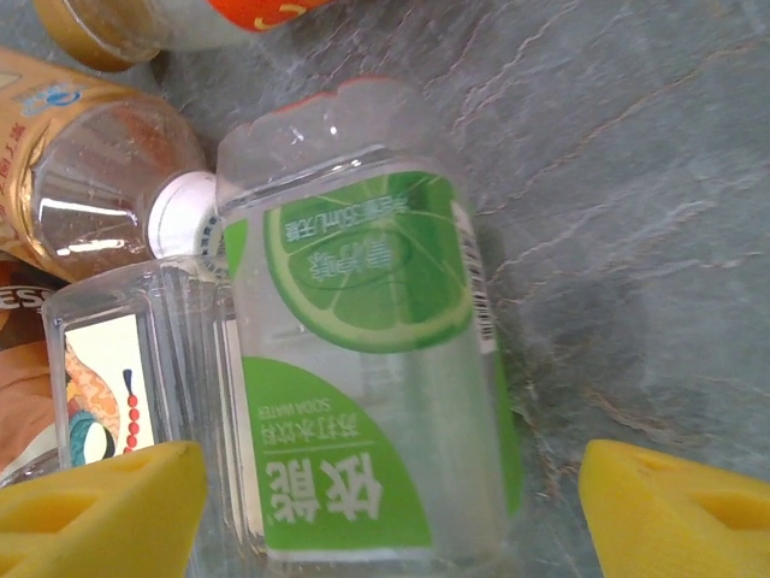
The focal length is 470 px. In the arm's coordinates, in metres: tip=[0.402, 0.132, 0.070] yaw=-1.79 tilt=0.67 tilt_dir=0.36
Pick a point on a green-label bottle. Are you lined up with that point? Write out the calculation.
Green-label bottle: at (362, 363)
Going straight down, the gripper lands at: (391, 462)
Offset right in the picture ≈ -0.004 m
Offset up in the picture ≈ 0.020 m
Picture right, in the arm's axes = (cos(yaw), sin(yaw)) = (cos(-1.79), sin(-1.79)) = (-0.217, -0.976)
Picture up, in the arm's axes = (-sin(yaw), cos(yaw)) = (0.976, -0.217)
Move = offset right × picture right + offset up × picture up = -0.004 × (-0.217, -0.976) + 0.020 × (0.976, -0.217) = (0.020, 0.000) m
Goal = tip + move = (0.402, 0.132) + (0.020, 0.000) = (0.422, 0.132) m
Distance to move = √(0.020² + 0.000²) = 0.02000 m
Lined up (within 0.02 m)? 0.02000 ≥ 0.02, so no
